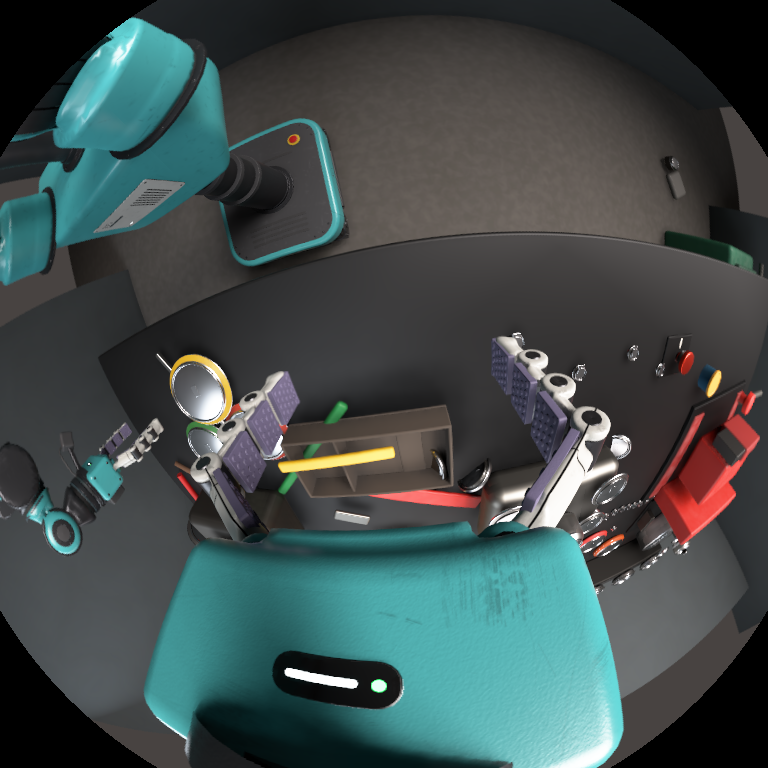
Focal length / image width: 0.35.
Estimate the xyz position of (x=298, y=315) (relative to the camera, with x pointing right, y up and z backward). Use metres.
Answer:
(-0.132, 0.106, -0.393)

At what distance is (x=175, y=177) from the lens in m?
0.242

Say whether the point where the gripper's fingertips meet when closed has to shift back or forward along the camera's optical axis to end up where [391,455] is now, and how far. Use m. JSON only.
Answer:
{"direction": "forward", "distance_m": 0.303}

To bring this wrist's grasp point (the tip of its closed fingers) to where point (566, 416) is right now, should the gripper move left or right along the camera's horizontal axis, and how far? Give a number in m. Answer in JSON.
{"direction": "right", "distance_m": 0.062}

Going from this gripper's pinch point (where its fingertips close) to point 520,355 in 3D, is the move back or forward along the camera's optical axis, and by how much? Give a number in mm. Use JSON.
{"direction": "back", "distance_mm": 37}

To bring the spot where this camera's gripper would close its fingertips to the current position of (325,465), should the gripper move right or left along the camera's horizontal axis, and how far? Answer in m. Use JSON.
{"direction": "left", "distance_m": 0.107}

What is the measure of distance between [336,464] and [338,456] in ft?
0.059

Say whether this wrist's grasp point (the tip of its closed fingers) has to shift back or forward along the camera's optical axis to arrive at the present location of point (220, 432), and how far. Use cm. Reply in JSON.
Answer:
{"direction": "back", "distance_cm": 4.4}

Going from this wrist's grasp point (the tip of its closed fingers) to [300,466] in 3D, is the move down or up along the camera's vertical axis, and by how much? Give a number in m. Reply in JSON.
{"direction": "down", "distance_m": 0.157}

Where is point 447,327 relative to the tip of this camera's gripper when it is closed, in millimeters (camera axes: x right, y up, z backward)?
(94, 79, -246)

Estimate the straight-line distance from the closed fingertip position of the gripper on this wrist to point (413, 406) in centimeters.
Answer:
32.9

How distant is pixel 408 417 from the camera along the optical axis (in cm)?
45.0

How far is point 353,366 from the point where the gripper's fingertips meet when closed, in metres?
0.291

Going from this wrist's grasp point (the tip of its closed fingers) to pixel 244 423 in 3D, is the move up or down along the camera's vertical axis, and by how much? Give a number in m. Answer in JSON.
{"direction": "down", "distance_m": 0.025}

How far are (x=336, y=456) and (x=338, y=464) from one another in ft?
0.056

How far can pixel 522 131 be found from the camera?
0.726 metres

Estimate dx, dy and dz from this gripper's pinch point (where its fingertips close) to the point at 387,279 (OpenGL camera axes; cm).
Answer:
(0.2, 14.1, -21.3)

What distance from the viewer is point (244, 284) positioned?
36.7cm

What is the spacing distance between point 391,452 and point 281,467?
0.207 metres

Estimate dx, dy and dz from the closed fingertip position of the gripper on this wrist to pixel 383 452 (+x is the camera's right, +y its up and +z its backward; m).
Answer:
(-0.004, -0.124, -0.298)
